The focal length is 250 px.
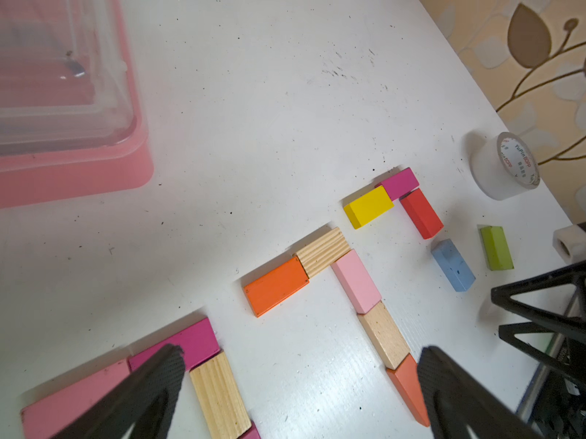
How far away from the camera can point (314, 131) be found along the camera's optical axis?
322mm

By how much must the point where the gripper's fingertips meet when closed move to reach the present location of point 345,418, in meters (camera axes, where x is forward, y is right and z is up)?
(0.138, 0.046, -0.128)

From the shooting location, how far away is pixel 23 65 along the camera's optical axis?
12.0 cm

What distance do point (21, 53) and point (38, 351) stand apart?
187mm

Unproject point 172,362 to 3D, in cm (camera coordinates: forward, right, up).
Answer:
(9.0, -4.3, -4.8)

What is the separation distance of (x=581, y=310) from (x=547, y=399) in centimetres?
19.4

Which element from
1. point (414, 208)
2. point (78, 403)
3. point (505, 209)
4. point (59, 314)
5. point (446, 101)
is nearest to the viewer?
point (78, 403)

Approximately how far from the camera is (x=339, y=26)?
0.40 metres

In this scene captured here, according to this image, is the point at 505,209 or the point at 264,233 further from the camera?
the point at 505,209

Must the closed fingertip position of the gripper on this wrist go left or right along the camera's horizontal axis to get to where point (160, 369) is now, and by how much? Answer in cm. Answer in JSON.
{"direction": "left", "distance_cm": 4.7}

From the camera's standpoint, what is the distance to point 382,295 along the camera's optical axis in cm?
28.2

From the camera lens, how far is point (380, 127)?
362 millimetres

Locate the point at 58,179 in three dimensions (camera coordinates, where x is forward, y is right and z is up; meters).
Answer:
(0.186, -0.171, 0.028)

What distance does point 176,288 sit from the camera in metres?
0.22

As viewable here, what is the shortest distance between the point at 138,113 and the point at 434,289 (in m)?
0.35

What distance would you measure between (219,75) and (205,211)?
0.17m

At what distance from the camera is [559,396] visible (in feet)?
1.00

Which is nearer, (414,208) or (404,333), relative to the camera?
(404,333)

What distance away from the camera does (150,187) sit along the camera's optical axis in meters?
0.24

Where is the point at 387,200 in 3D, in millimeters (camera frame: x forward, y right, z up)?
(307, 120, 23)

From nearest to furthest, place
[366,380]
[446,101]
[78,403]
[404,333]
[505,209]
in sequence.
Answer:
[78,403]
[366,380]
[404,333]
[505,209]
[446,101]

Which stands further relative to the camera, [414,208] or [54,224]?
[414,208]

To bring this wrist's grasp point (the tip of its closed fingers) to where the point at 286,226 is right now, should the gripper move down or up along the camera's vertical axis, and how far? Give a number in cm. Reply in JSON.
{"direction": "up", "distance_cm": 4.3}

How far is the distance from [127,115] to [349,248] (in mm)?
225

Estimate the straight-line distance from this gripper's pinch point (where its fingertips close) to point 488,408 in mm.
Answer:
58

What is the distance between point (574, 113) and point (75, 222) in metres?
0.76

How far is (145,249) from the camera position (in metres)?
0.23
